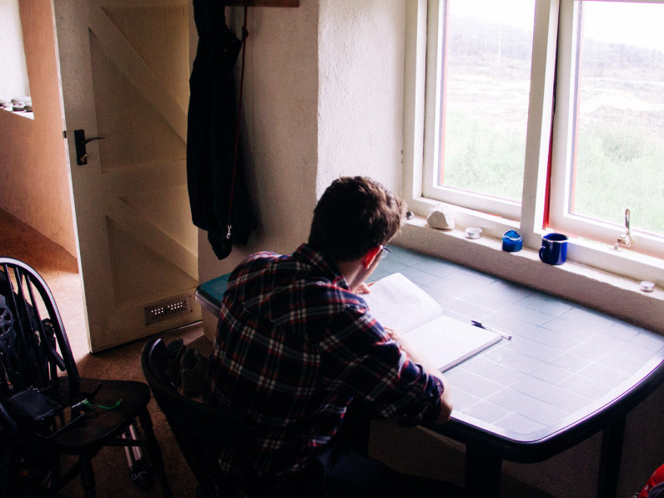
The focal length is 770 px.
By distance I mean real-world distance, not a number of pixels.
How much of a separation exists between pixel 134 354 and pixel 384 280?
1.74 m

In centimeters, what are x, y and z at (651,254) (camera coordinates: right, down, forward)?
(98, 2, 234)

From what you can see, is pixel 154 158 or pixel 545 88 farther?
pixel 154 158

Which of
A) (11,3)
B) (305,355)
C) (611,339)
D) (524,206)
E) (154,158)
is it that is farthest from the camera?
(11,3)

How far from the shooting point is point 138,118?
3.50 m

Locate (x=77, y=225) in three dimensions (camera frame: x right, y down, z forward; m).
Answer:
(-1.13, -0.10, 3.46)

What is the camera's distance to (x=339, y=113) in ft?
9.31

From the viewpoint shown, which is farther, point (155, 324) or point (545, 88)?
point (155, 324)

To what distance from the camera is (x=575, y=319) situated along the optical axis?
88.4 inches

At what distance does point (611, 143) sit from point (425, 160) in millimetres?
790

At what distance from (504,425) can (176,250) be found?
2399 mm

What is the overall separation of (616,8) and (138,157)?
2.18m

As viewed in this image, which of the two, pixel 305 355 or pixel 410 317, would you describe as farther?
pixel 410 317

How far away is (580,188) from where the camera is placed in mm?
2526

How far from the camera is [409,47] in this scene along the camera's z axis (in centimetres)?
290

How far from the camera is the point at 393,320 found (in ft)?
7.07

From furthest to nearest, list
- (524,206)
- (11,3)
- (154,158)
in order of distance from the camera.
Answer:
(11,3) → (154,158) → (524,206)

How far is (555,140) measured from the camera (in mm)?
2514

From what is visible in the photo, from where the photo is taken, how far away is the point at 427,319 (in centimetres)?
221

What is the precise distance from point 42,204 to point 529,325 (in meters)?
4.00

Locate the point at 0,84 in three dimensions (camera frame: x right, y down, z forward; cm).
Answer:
(-244, -121, 572)

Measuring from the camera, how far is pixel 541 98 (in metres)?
2.46

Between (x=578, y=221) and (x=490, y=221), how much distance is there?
313 mm
